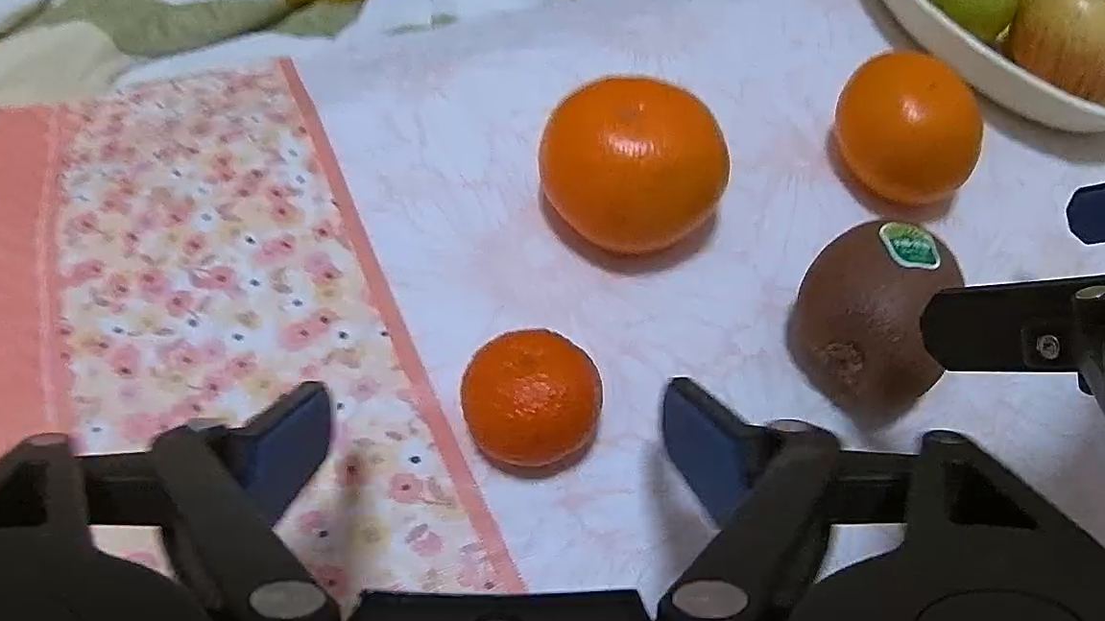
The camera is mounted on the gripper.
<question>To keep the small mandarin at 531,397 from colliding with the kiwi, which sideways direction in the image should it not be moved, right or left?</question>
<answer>right</answer>
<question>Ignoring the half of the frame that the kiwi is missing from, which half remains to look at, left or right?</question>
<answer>right</answer>
